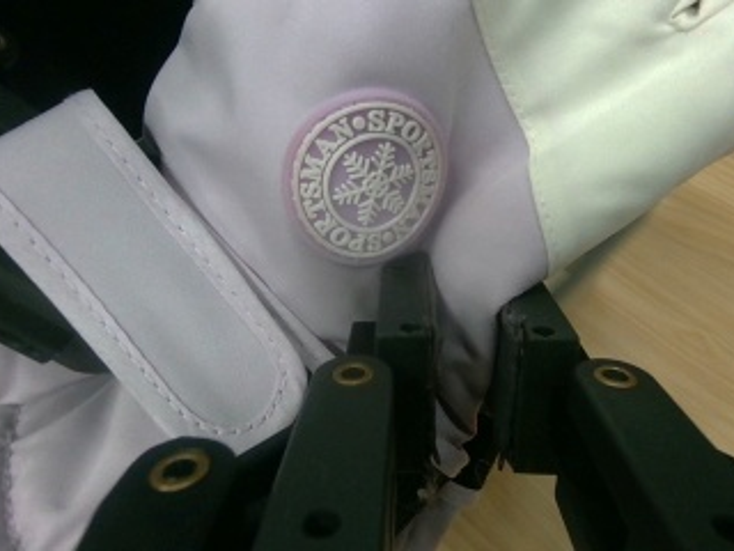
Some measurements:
**Is it more than 20 centimeters from the camera to the spot at [673, 327]? (yes/no)**
Yes

**How far away does the round rubber badge @ [365, 175] sit from the point where this was shot?**
It's about 8.4 centimeters away.

**I'm checking: the spot at [308, 290] further than 14 centimeters from the camera? (yes/no)**
No

**Where along the depth axis is the spot at [267, 366], counting from the camera?**
That's 8.2 centimeters.

**How much distance separates the camera from the spot at [308, 136]?**
About 8.0 centimeters.

**how far between the spot at [673, 327] and the round rubber badge @ [365, 175]**
Straight line: 26.3 centimeters.

**Where along the depth axis is the spot at [368, 49], counting from the camera?**
Somewhere near 7.8 centimeters.

